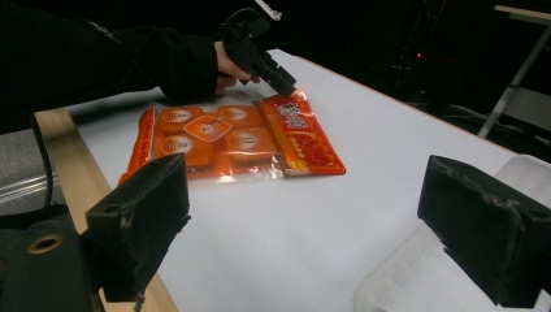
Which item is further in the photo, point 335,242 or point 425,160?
point 425,160

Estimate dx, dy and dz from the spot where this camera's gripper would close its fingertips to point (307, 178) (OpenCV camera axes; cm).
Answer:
(3.1, 2.2, 23.5)

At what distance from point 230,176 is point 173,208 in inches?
9.99

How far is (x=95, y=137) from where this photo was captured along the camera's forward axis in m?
0.378

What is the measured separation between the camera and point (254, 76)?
1.465ft

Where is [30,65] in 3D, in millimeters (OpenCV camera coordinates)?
(-256, -94, 294)

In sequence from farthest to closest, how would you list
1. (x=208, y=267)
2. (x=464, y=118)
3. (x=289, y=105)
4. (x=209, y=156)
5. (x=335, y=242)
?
(x=464, y=118) > (x=289, y=105) > (x=209, y=156) > (x=335, y=242) > (x=208, y=267)

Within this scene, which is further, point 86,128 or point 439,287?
point 86,128

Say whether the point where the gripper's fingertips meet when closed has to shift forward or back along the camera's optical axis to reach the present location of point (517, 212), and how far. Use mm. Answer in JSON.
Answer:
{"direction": "back", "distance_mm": 51}

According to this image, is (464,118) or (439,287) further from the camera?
(464,118)

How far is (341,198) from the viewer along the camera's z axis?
32.5 centimetres

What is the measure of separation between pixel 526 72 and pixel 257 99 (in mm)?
1500

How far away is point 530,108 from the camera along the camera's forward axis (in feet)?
4.550

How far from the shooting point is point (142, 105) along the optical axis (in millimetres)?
455

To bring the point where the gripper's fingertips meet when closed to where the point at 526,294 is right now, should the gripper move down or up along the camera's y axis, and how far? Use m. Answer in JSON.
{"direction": "down", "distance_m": 0.026}

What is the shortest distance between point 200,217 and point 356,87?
0.441 m

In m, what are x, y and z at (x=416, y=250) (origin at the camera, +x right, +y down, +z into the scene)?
(0.132, 0.088, 0.262)

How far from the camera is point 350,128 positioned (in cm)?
45.4

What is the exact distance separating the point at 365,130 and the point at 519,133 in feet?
6.329

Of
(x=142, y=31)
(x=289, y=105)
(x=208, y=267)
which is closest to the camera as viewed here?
(x=208, y=267)

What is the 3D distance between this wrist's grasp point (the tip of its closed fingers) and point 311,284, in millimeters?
164

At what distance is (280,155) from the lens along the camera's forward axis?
352 mm

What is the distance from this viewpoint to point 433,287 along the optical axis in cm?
24.5

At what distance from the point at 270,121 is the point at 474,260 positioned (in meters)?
0.355

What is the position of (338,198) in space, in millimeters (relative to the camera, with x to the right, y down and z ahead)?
(73, 49, 324)

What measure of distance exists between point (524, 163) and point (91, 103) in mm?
564

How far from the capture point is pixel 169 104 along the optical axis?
18.28 inches
